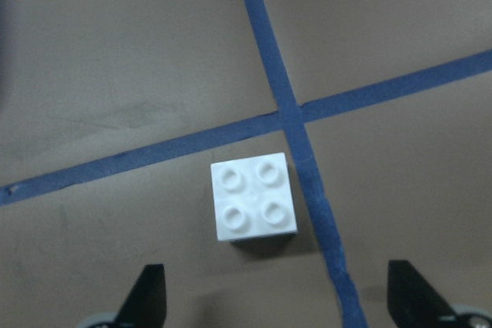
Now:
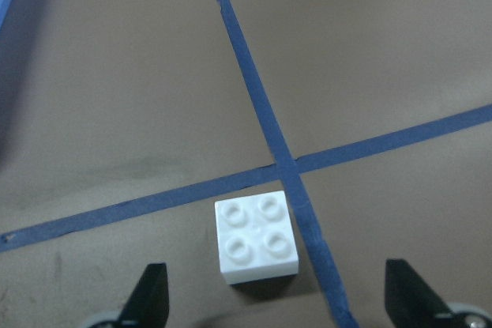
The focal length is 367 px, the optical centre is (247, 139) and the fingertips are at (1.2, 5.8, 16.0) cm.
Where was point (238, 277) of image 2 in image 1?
[236, 240]
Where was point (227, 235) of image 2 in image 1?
[224, 202]
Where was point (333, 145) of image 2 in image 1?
[343, 88]
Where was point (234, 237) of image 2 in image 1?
[231, 205]
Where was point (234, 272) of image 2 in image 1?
[232, 239]
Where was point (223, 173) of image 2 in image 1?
[223, 121]
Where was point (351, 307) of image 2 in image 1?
[349, 269]
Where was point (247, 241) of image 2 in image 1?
[244, 208]
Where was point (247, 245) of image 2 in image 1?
[244, 212]
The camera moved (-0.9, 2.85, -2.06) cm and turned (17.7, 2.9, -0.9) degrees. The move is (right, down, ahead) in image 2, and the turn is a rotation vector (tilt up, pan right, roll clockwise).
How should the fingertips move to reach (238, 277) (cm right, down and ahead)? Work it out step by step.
Match in image 1: (236, 240)
Lens distortion: small
Corrected for the turn = (236, 240) rotated by (-17.7, -2.9, 0.9) degrees = (211, 378)
Parallax in y = 378 - 277 = 101 px
Pixels from centre = 378 - 139 = 239 px
Depth = (focal length × move down - pixels from centre × move ahead) / parallax = (367 × 2.85 - 239 × (-2.06)) / 101 = (1045.95 - (-492.34)) / 101 = 1538.29 / 101 = 15.2 cm
Right of the camera = (x - centre x) × depth / focal length = (238 - 247) × 15.2 / 367 = -0.4 cm
Down from the camera = (y - centre y) × depth / focal length = (277 - 139) × 15.2 / 367 = 5.7 cm
Offset = (right, down, depth) - fingertips = (-0.4, 5.7, 15.2) - (1.2, 5.8, 16.0) = (-1.6, -0.1, -0.8) cm
Would the fingertips close on that exact spot? yes
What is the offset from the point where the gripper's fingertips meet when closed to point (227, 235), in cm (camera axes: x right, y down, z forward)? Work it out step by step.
Match in image 1: (224, 202)
Lens distortion: small
Corrected for the turn = (224, 202) rotated by (-17.7, -2.9, 0.9) degrees = (199, 330)
Parallax in y = 330 - 235 = 95 px
Pixels from centre = 330 - 139 = 191 px
Depth = (focal length × move down - pixels from centre × move ahead) / parallax = (367 × 2.85 - 191 × (-2.06)) / 95 = (1045.95 - (-393.46)) / 95 = 1439.41 / 95 = 15.2 cm
Right of the camera = (x - centre x) × depth / focal length = (227 - 247) × 15.2 / 367 = -0.8 cm
Down from the camera = (y - centre y) × depth / focal length = (235 - 139) × 15.2 / 367 = 4.0 cm
Offset = (right, down, depth) - fingertips = (-0.8, 4.0, 15.2) - (1.2, 5.8, 16.0) = (-2.0, -1.8, -0.8) cm
Would the fingertips close on that exact spot? no
